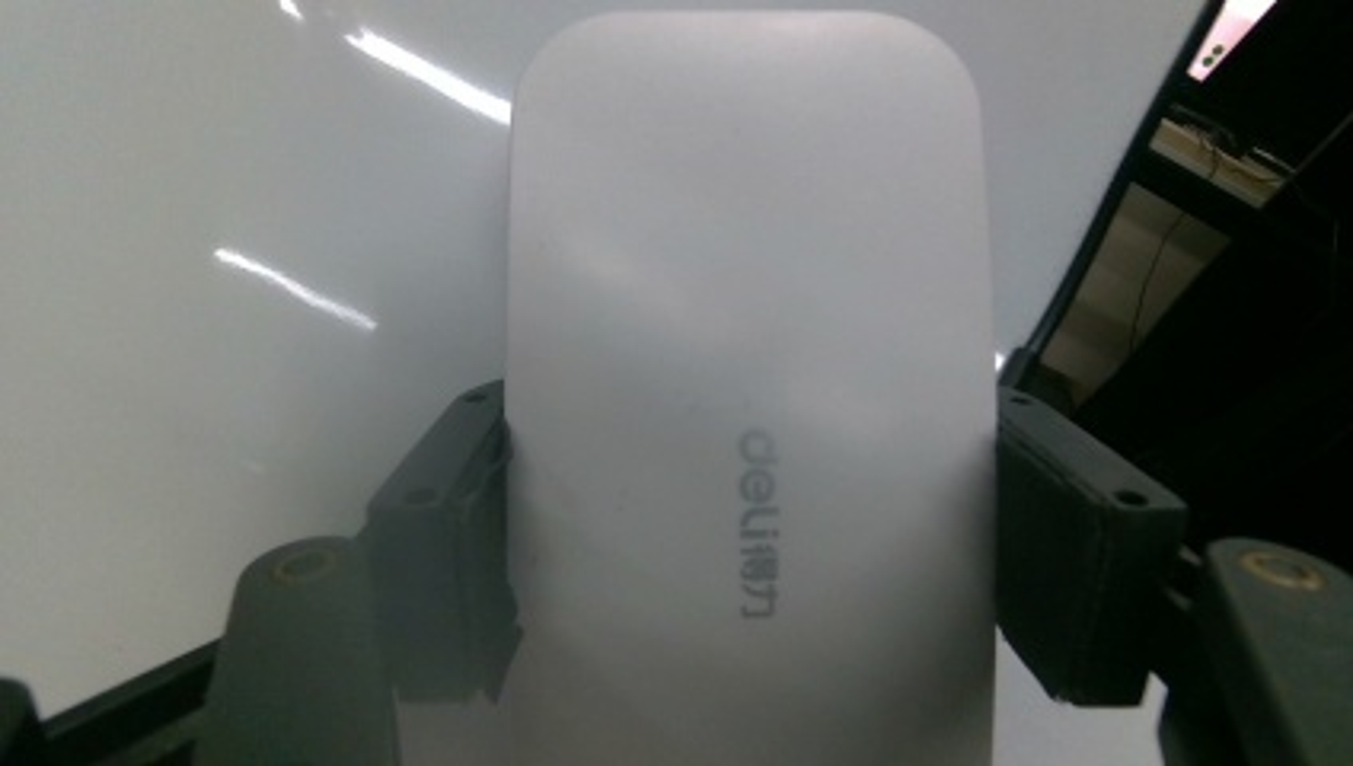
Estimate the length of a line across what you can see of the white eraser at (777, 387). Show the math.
Actual size: about 6.0 cm
Opposite edges: (505, 387), (994, 387)
Size in the image = 994 - 505 = 489 px
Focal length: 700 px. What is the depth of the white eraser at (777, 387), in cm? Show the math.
Depth = focal length * actual size / size in the image = 700 * 6.0 / 489 = 8.6 cm
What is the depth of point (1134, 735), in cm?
25.7
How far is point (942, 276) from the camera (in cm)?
8.6
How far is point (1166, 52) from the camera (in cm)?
11.6
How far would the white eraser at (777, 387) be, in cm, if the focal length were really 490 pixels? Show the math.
Depth = focal length * actual size / size in the image = 490 * 6.0 / 489 = 6.0 cm
